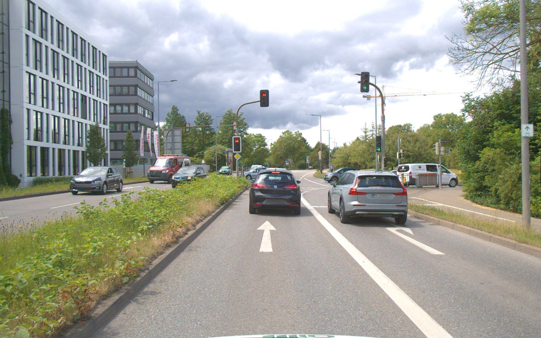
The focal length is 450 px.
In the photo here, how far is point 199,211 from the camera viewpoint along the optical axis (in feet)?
41.1

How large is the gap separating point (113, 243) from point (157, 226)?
2405mm

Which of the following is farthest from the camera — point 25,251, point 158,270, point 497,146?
point 497,146

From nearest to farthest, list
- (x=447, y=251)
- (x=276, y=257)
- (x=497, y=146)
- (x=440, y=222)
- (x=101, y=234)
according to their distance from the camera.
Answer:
(x=101, y=234) → (x=276, y=257) → (x=447, y=251) → (x=440, y=222) → (x=497, y=146)

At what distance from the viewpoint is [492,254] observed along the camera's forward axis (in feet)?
27.6

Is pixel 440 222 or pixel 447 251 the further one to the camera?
pixel 440 222

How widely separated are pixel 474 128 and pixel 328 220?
42.2 feet

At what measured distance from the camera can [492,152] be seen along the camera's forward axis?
64.1 ft

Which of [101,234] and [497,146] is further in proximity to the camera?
[497,146]

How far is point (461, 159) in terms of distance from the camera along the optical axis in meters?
26.7

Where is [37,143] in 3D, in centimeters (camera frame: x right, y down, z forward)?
(-2445, -219, 4676)

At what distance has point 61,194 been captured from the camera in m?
24.9

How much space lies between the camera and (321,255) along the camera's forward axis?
8206 mm

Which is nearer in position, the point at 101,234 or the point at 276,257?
the point at 101,234

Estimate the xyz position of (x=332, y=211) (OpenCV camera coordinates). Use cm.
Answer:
(199, 147, 1564)

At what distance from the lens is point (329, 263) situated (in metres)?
7.54

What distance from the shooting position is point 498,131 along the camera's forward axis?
65.9 feet

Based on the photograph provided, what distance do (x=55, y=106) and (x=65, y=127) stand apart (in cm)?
348

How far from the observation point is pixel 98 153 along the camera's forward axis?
4869 centimetres

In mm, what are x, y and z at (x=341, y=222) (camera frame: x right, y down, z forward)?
(1938, 1543, 13154)

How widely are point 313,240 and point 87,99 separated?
58.0 m

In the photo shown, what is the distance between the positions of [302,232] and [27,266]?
733 centimetres

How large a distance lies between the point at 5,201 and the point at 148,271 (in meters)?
17.0
